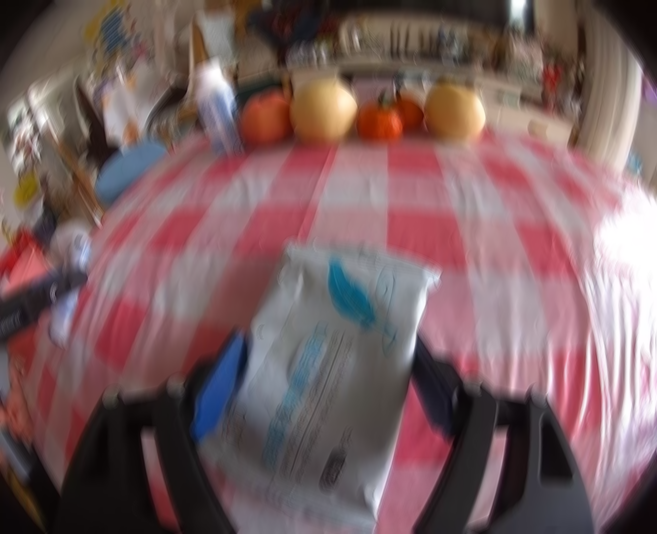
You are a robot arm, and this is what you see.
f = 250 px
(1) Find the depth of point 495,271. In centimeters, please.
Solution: The depth is 13.8 centimeters.
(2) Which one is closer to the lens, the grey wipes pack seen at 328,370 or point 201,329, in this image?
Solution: The closer one is the grey wipes pack seen at 328,370.
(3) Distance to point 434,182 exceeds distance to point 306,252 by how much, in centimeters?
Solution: Around 6.7 centimeters, I think.
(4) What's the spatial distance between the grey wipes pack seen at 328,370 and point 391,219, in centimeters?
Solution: Around 12.3 centimeters, point to point.
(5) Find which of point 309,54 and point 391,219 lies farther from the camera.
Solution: Farther: point 309,54
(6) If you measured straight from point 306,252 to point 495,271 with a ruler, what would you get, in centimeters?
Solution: About 12.3 centimeters apart.
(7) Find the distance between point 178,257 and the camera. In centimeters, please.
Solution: Point 178,257 sits about 18.8 centimeters away.
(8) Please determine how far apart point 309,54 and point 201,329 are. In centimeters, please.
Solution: My estimate is 133.1 centimeters.
